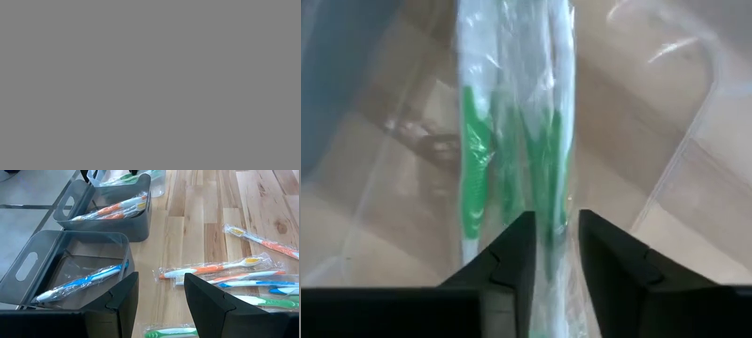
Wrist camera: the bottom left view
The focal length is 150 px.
Operator: Distance from camera: which is greater, the blue toothbrush located at [84, 281] or the spot at pixel [23, 187]?
Robot: Of the blue toothbrush located at [84, 281] and the spot at pixel [23, 187], the one farther from the camera is the spot at pixel [23, 187].
Operator: The spot at pixel [185, 313]: less than 10 centimeters from camera? True or false?
Robot: false
Operator: What distance is the spot at pixel [191, 209] from the camera at?
Robot: In this image, the depth of the spot at pixel [191, 209] is roughly 37.1 centimeters.
Operator: What distance separates the spot at pixel [288, 197] from the camera?
Robot: The scene depth at the spot at pixel [288, 197] is 34.8 centimeters.
Operator: How far into the scene is the spot at pixel [269, 226], counting from the camera?
Robot: The distance from the camera to the spot at pixel [269, 226] is 31.4 centimeters.
Operator: which one closer to camera, the spot at pixel [48, 216] or the spot at pixel [272, 201]?
Robot: Comparing how far the spot at pixel [48, 216] and the spot at pixel [272, 201] are from the camera, the nearer is the spot at pixel [272, 201].
